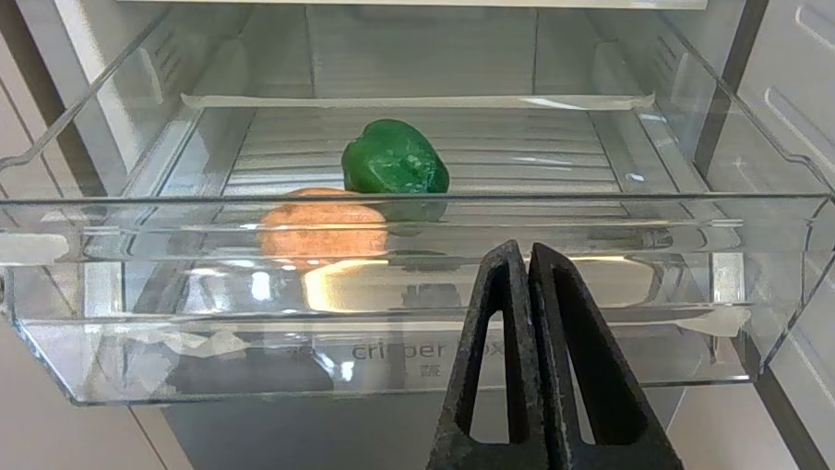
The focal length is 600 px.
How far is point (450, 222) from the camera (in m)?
0.31
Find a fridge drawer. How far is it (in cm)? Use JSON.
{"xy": [180, 295], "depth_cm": 32.2}
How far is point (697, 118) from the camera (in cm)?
51.1
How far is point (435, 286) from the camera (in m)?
0.33
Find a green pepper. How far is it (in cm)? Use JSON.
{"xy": [393, 165], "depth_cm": 46.0}
